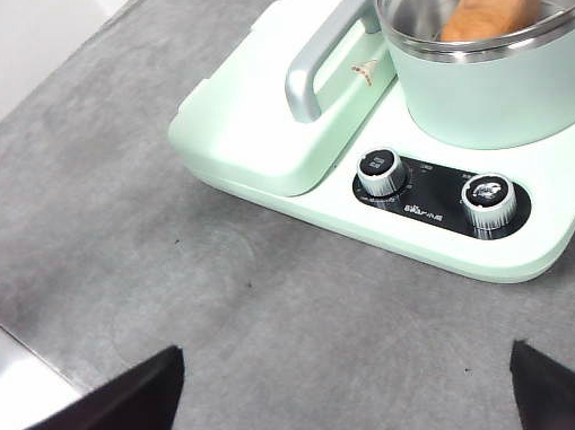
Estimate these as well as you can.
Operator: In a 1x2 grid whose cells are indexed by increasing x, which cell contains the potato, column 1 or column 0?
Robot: Column 1
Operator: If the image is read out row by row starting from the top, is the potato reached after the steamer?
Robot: No
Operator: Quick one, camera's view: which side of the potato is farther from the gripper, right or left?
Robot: Right
